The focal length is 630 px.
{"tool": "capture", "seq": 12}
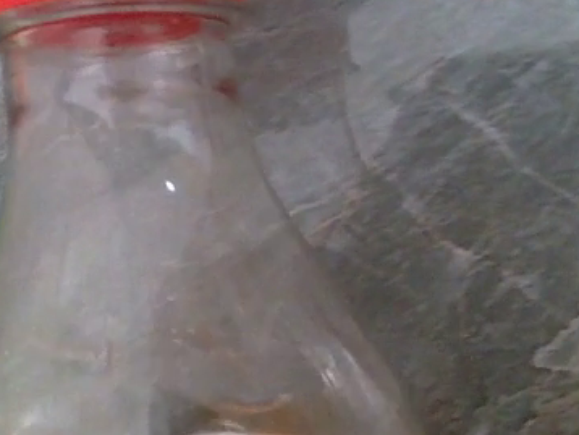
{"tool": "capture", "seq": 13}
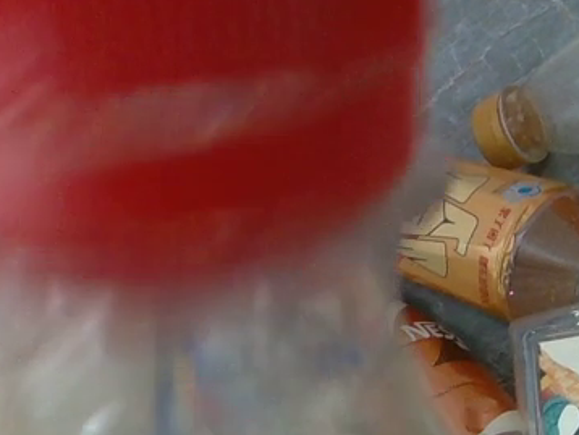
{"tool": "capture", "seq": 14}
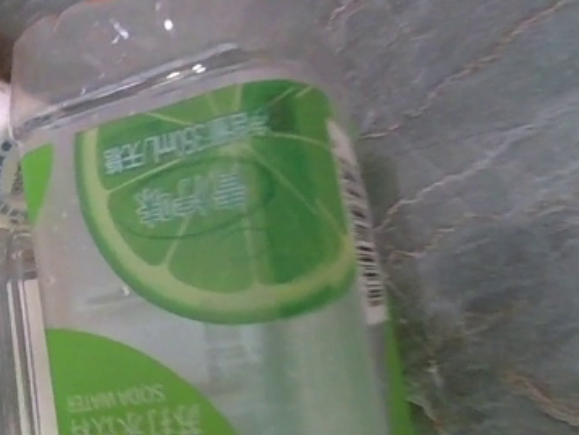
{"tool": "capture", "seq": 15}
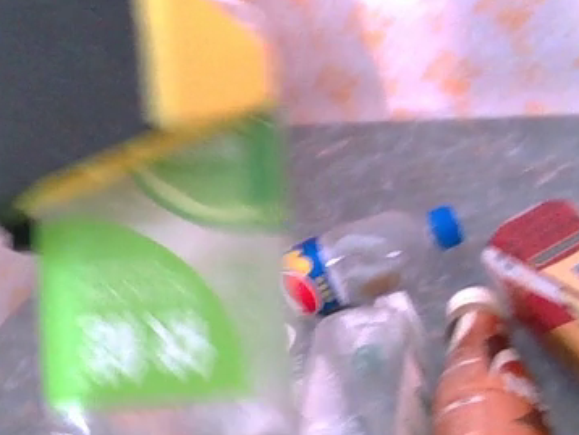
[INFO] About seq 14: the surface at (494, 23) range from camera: 138 millimetres.
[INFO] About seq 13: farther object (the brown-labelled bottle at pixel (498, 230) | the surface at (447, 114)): The surface at (447, 114).
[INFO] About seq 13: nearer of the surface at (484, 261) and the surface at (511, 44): The surface at (484, 261).
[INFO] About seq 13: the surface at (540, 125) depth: 306 millimetres.
